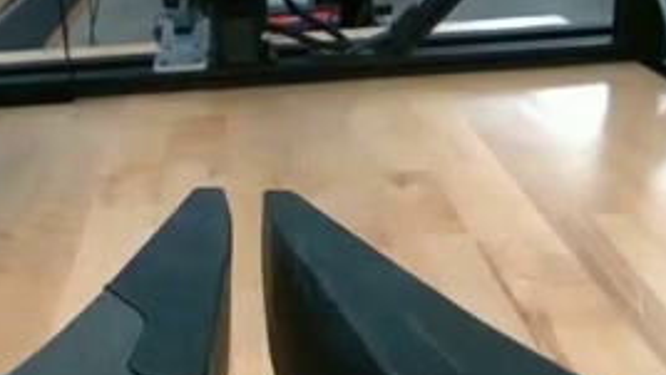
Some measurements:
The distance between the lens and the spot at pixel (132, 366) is 0.062 metres.
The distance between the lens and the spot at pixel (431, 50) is 0.772 metres.
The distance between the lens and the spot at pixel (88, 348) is 0.063 metres.
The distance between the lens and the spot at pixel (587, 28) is 0.819 metres.
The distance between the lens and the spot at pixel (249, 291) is 0.444 metres.
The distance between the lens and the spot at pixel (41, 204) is 0.534 metres.
